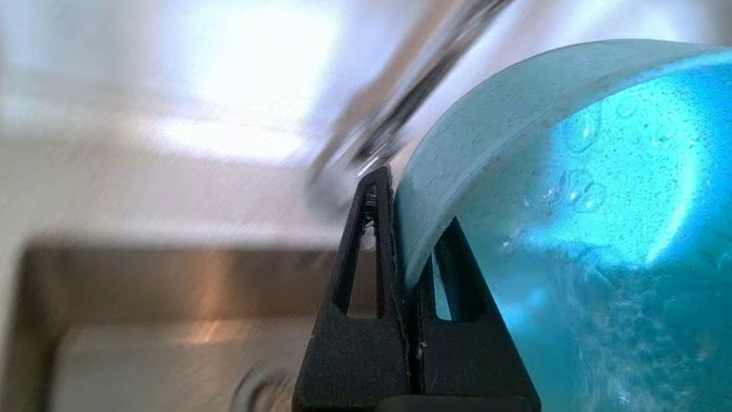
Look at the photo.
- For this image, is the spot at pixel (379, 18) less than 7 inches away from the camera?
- nope
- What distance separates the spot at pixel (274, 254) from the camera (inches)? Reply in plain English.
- Maybe 16.4 inches.
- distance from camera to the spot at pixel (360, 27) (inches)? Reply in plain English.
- About 14.3 inches.
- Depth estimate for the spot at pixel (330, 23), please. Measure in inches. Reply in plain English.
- Roughly 13.9 inches from the viewpoint.
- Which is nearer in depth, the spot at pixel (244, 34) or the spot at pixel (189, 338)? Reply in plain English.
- The spot at pixel (244, 34), I think.
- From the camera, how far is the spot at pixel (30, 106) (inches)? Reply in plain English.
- It's roughly 13.3 inches from the lens.
